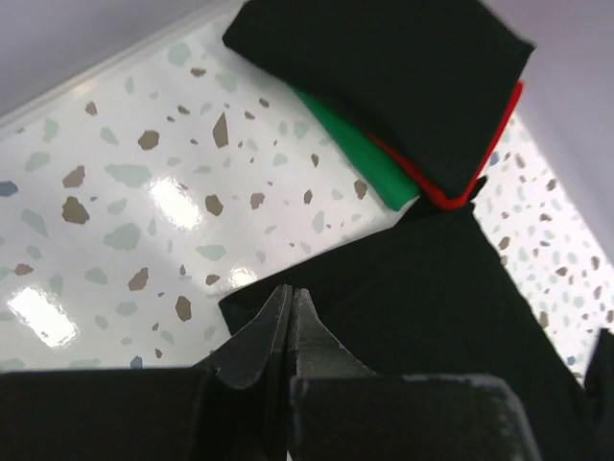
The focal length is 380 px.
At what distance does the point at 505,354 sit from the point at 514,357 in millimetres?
15

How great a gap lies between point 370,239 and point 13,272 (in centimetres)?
29.4

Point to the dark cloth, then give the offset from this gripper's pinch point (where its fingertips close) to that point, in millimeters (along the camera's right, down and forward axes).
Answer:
(432, 299), offset (136, 46, 253)

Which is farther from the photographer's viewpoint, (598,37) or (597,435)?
(597,435)

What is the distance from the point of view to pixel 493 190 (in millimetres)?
450

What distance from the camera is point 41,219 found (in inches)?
11.04

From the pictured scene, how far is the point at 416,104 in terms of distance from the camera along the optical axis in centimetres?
32.4

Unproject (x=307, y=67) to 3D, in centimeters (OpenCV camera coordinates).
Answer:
(-0.5, -13.6, 30.6)

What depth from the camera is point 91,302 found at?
288mm

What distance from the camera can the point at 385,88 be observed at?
0.316m

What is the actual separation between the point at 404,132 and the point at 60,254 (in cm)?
29.0

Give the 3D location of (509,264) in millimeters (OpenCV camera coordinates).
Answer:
(238, 37, 450)

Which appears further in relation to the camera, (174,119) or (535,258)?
(535,258)

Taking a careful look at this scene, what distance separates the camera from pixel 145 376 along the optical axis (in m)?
0.033

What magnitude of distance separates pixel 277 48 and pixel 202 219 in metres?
0.155

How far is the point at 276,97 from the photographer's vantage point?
358mm

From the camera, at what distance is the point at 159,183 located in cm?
31.3

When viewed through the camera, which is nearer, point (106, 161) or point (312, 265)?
point (106, 161)
